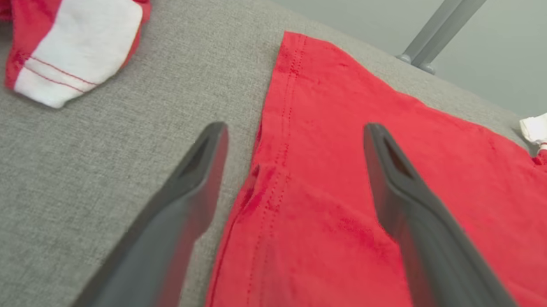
Tell me the distance from the viewpoint to the surface at x=117, y=24. Roughly is fine.
Answer:
approx. 171 millimeters
What is the Euclidean distance between the surface at x=22, y=270 and the surface at x=543, y=286? Roughly is fine.
Answer:
approx. 261 millimeters
Compare the depth of the surface at x=543, y=286 and the surface at x=22, y=270; which is closer to the camera?
Answer:
the surface at x=22, y=270
What's the camera depth reading for the surface at x=478, y=171? Roughly is fine.
Answer:
approx. 254 millimeters
What distance is the surface at x=544, y=261 from the camera at? Roughly is fine.
Answer:
approx. 215 millimeters
Which one is more in the foreground, the surface at x=516, y=136 or the surface at x=438, y=174?
Answer:
the surface at x=438, y=174
What's the distance between the surface at x=117, y=24 and the surface at x=478, y=171? Roughly is fine.
Answer:
approx. 262 millimeters
distance the surface at x=438, y=174 and the surface at x=544, y=261
Roughly is fine.
Answer:
approx. 83 millimeters
